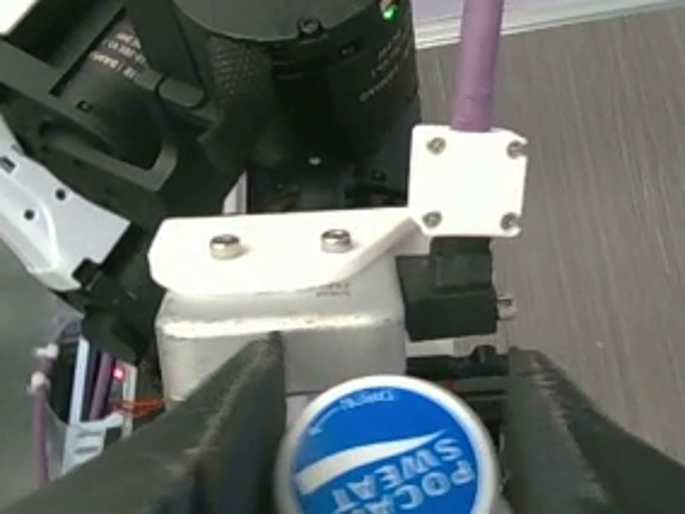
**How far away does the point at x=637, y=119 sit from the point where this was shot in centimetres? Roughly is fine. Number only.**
65

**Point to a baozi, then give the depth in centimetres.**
not in the image

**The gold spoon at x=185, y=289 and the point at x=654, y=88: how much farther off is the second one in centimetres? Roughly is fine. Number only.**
no gold spoon visible

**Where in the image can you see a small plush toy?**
small plush toy not visible

